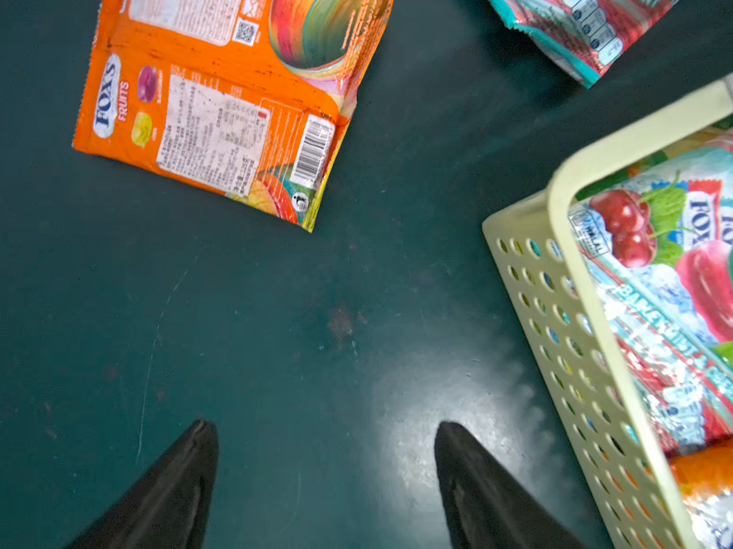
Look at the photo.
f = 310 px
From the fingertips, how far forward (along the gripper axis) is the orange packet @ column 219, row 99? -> 13.2 cm
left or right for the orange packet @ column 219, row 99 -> Left
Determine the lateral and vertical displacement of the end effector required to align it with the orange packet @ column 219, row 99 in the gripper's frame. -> Left: 6.0 cm / up: 8.8 cm
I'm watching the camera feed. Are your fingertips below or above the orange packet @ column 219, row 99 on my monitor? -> Below
